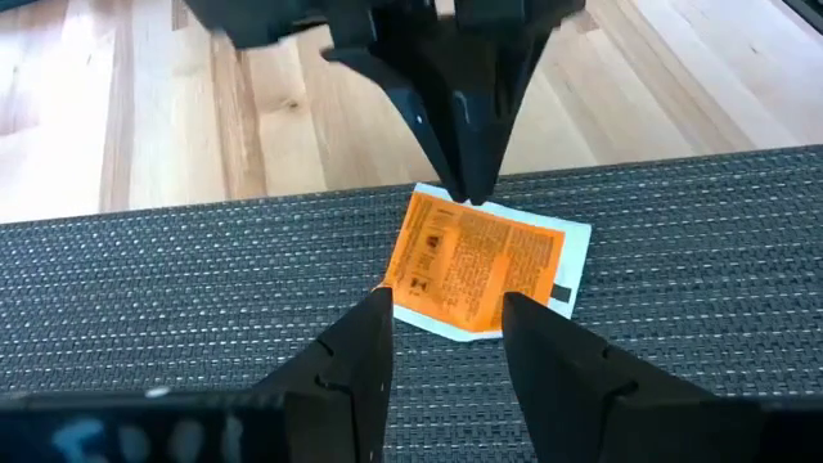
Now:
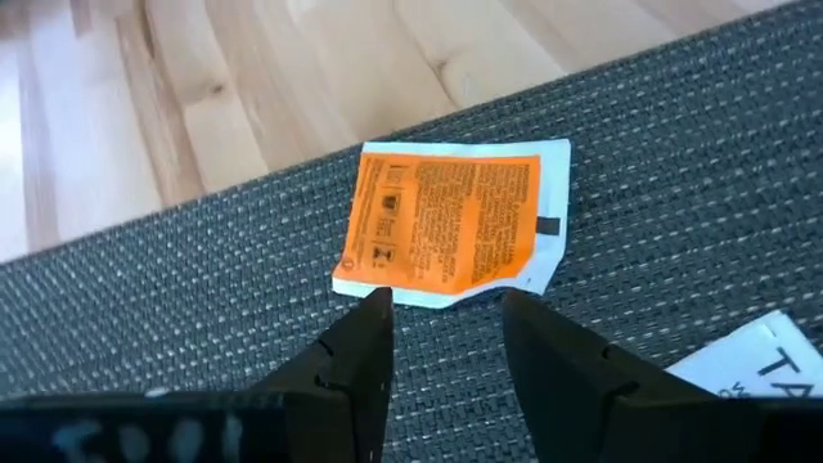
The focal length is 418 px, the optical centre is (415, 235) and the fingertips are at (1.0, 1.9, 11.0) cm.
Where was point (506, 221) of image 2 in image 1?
[527, 281]
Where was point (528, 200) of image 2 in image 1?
[548, 267]
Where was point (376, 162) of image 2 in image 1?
[425, 203]
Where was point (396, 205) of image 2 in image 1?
[438, 245]
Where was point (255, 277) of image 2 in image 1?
[300, 279]
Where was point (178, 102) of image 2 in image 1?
[255, 107]
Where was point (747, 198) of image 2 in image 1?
[728, 303]
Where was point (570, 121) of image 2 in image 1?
[594, 205]
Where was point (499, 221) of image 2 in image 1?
[522, 280]
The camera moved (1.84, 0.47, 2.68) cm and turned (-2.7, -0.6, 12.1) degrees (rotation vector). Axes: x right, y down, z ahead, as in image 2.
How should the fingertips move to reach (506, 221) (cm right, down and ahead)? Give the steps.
Match in image 1: (527, 281)
Lens distortion: small
With the camera's turn undone = (527, 281) rotated by (2.7, 0.6, -12.1) degrees = (536, 236)
Parallax in x = 536 − 506 = 30 px
Pixels from centre = 536 − 415 = 121 px
Depth = (focal length × move right − pixels from centre × move ahead) ÷ parallax = (418 × 1.84 − 121 × 2.68) ÷ 30 = (769.12 − 324.28) ÷ 30 = 444.84 ÷ 30 = 14.8 cm
Right of the camera = (x − centre x) × depth ÷ focal length = (506 − 415) × 14.8 ÷ 418 = 3.2 cm
Down from the camera = (y − centre y) × depth ÷ focal length = (221 − 235) × 14.8 ÷ 418 = -0.5 cm
Offset = (right, down, depth) − fingertips = (3.2, -0.5, 14.8) − (1.0, 1.9, 11.0) = (2.2, -2.4, 3.8) cm
Is that point where the fingertips would close? no
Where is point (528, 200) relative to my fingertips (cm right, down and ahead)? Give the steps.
Match in image 1: (548, 267)
Lens distortion: small
With the camera's turn undone = (548, 267) rotated by (2.7, 0.6, -12.1) degrees = (554, 218)
Parallax in x = 554 − 528 = 26 px
Pixels from centre = 554 − 415 = 139 px
Depth = (focal length × move right − pixels from centre × move ahead) ÷ parallax = (418 × 1.84 − 139 × 2.68) ÷ 26 = (769.12 − 372.52) ÷ 26 = 396.6 ÷ 26 = 15.3 cm
Right of the camera = (x − centre x) × depth ÷ focal length = (528 − 415) × 15.3 ÷ 418 = 4.1 cm
Down from the camera = (y − centre y) × depth ÷ focal length = (200 − 235) × 15.3 ÷ 418 = -1.3 cm
Offset = (right, down, depth) − fingertips = (4.1, -1.3, 15.3) − (1.0, 1.9, 11.0) = (3.1, -3.2, 4.3) cm
Is that point where the fingertips would close? no
